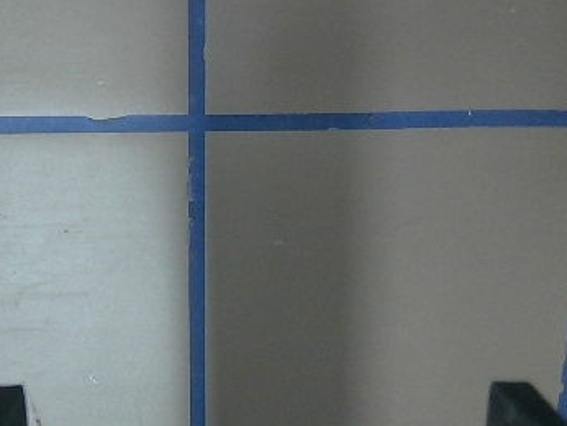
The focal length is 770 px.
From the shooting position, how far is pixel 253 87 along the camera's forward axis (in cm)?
44.2

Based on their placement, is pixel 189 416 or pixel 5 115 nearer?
pixel 5 115

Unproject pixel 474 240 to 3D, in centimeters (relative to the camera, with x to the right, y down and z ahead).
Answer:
(11.5, 1.6, 48.1)

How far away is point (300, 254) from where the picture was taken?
469 millimetres

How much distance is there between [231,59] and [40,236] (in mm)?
154

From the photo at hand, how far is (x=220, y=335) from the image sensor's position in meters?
0.475

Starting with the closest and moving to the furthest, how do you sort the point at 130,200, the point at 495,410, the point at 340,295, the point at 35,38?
the point at 495,410
the point at 35,38
the point at 130,200
the point at 340,295

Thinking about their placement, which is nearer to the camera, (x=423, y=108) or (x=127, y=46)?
(x=127, y=46)

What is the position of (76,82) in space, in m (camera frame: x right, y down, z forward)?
(-0.118, -0.074, 0.428)

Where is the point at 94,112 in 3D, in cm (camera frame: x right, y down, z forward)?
(-10.9, -5.8, 43.3)

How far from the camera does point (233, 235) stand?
0.461 m

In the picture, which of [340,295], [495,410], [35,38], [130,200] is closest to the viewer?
[495,410]

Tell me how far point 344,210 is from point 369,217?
0.016 metres

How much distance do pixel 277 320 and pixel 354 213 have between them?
8.1cm

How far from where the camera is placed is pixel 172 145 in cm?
44.3

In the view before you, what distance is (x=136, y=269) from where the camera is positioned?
0.459m

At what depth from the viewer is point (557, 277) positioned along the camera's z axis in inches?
19.42

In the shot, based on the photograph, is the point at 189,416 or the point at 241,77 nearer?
the point at 241,77

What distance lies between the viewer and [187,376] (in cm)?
47.9

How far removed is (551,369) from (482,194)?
12.7cm

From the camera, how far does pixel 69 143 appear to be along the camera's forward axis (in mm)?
435

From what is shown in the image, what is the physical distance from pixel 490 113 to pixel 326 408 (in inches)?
8.19

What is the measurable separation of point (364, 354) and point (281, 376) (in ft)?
0.178
